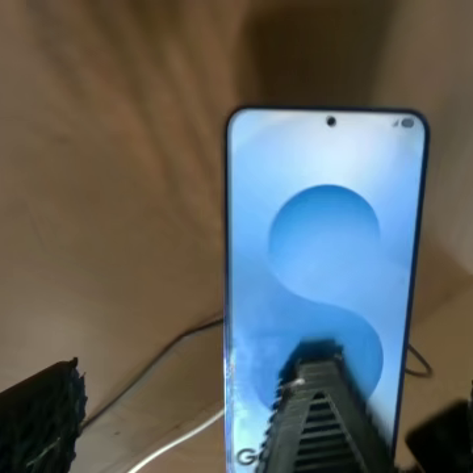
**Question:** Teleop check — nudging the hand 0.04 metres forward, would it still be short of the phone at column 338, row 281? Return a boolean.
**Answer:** true

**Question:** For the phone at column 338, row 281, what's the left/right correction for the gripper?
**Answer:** 0.021 metres to the right

